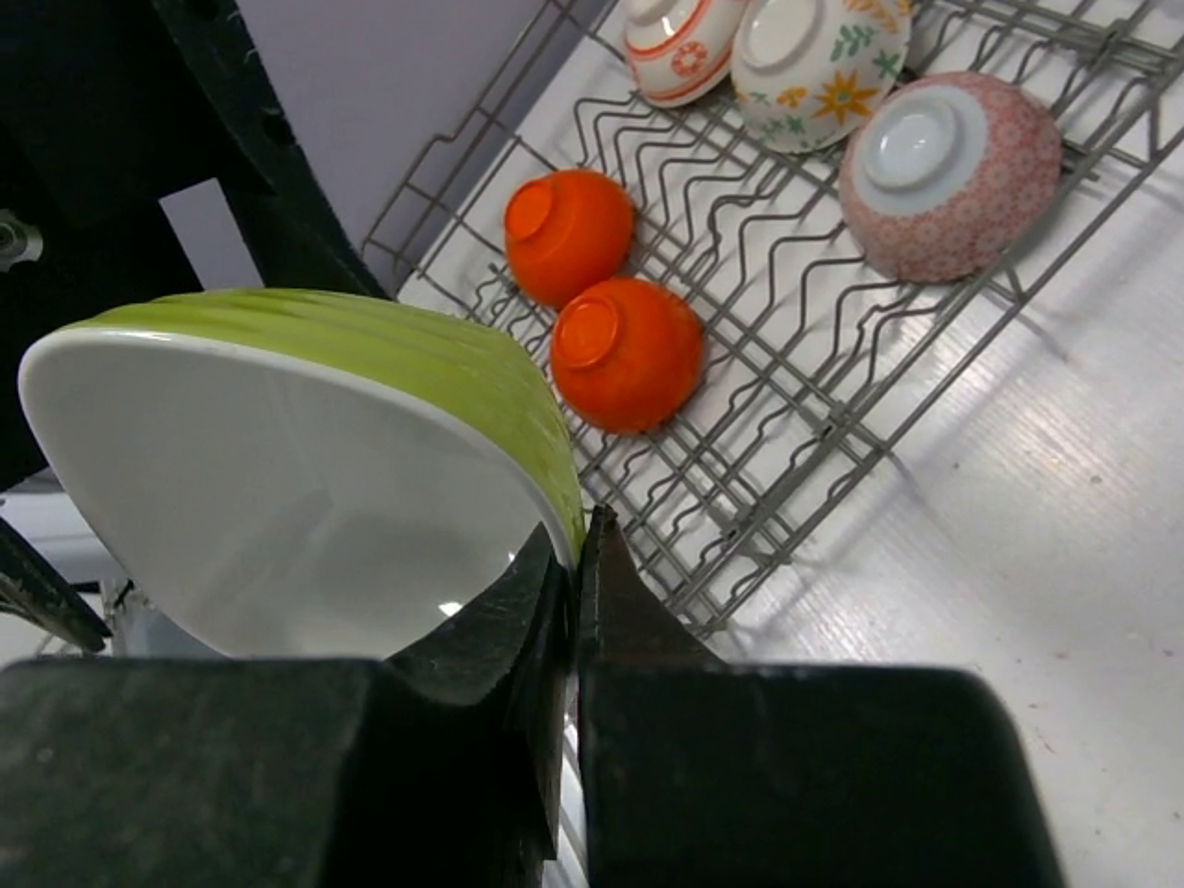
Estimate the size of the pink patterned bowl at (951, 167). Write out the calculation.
Real span ≈ 9.8 cm
Edges: (880, 109), (1012, 241)
Span in the image = √((1012 − 880)² + (241 − 109)²) = 187 px
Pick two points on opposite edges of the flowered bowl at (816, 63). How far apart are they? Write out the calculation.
Real span ≈ 9.8 cm
Edges: (733, 76), (896, 76)
Span in the image = 896 − 733 = 163 px
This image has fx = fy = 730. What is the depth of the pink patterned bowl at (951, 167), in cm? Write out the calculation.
Distance from the camera = focal length × real span / span in the image = 730 × 9.8 / 187 = 38.3 cm
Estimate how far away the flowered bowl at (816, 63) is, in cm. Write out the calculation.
Distance from the camera = focal length × real span / span in the image = 730 × 9.8 / 163 = 43.9 cm
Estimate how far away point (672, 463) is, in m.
0.488
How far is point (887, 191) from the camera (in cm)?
38.1
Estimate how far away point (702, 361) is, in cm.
49.7
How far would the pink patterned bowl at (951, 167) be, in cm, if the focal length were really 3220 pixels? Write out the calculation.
Distance from the camera = focal length × real span / span in the image = 3220 × 9.8 / 187 = 168.7 cm
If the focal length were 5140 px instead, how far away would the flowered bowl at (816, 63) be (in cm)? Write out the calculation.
Distance from the camera = focal length × real span / span in the image = 5140 × 9.8 / 163 = 309.0 cm
